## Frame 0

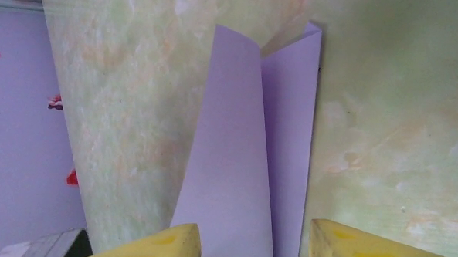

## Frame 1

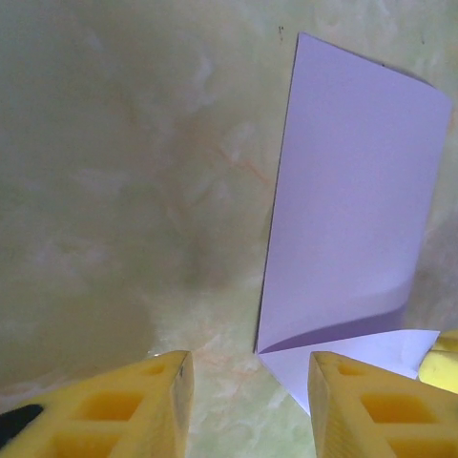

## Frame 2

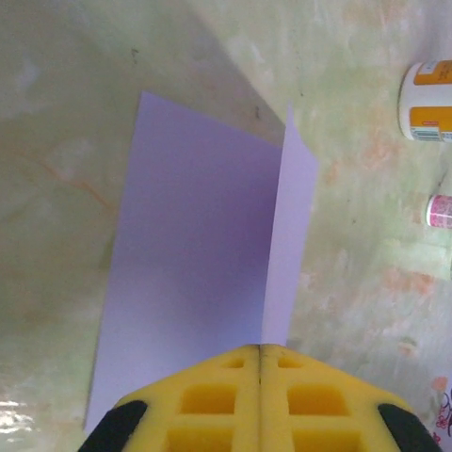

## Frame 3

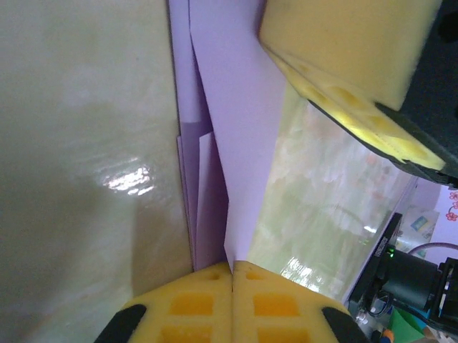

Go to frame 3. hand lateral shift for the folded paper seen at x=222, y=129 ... left by 3 mm
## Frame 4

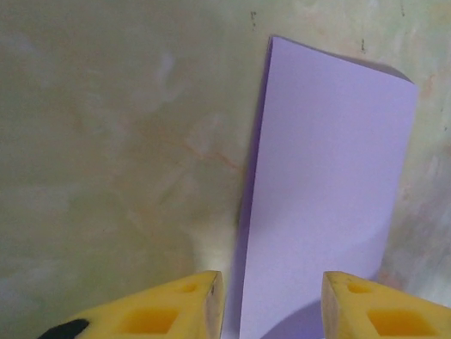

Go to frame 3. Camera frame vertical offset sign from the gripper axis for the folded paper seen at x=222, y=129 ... up
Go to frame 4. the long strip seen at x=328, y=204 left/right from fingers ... right by 22 mm
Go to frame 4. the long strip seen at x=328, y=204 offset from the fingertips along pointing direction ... 41 mm
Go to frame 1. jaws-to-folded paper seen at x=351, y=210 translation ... right by 38 mm, up by 9 mm and forward by 61 mm
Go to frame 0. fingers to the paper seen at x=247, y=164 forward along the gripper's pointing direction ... 65 mm
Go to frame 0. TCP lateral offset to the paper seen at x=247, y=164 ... left by 3 mm
